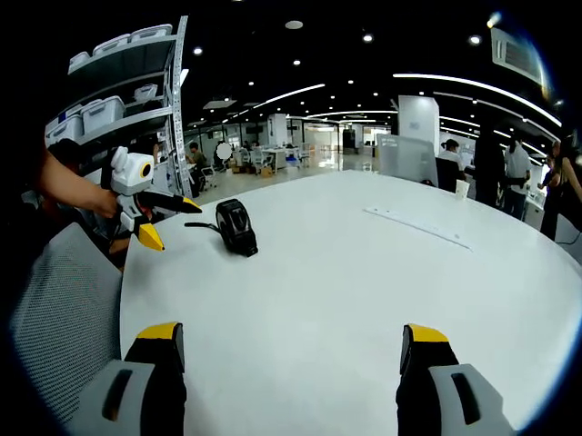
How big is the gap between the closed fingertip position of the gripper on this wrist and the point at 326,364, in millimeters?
71

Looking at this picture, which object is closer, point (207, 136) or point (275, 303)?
point (275, 303)

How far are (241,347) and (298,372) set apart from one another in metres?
0.064

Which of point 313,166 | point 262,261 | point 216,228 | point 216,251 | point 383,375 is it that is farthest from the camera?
point 313,166

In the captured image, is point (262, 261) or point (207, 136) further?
point (207, 136)

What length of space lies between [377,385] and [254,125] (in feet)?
20.790

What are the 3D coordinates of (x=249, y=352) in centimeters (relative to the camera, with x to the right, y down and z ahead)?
(-4.4, 12.1, 16.2)

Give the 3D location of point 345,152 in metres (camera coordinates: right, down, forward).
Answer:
(1.464, -2.263, 4.989)

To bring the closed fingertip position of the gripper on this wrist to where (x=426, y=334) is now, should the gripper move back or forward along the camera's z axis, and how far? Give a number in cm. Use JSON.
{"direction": "back", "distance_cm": 4.9}

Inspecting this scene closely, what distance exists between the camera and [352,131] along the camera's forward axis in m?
4.876

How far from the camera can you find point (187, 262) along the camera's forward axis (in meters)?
0.313

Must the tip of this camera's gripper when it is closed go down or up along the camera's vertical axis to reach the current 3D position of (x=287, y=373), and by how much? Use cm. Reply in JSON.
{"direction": "down", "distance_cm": 6.8}

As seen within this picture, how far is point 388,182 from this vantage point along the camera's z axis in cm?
77.8

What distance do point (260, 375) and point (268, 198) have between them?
0.535 meters

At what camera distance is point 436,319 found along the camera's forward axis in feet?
0.548

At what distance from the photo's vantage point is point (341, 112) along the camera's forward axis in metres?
4.828

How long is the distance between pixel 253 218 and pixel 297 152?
5.054 m

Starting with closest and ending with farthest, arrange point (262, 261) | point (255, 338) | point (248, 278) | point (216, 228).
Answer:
point (255, 338)
point (248, 278)
point (262, 261)
point (216, 228)

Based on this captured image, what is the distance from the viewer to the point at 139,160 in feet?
0.709

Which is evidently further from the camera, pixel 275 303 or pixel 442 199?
pixel 442 199

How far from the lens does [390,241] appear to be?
33.3 centimetres

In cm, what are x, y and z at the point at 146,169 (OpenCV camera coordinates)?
(-24.3, -10.4, 23.9)

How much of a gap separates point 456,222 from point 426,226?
0.128 meters

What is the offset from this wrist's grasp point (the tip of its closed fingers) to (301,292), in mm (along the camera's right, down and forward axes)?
(6, 15, 113)

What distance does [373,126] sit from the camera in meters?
4.759

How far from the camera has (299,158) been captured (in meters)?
5.047

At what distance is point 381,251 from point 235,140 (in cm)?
598.7
